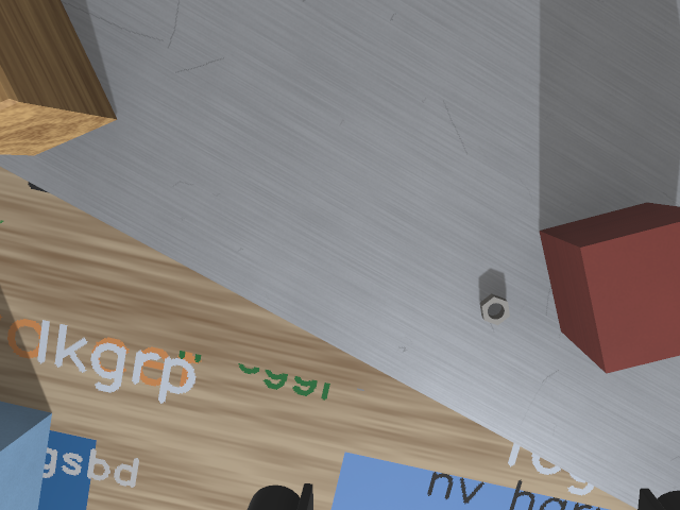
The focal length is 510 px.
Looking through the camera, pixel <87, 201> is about 19.6 cm away.
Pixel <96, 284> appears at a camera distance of 20.3 cm.
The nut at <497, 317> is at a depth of 18.7 cm.
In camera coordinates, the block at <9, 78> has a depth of 14.0 cm.
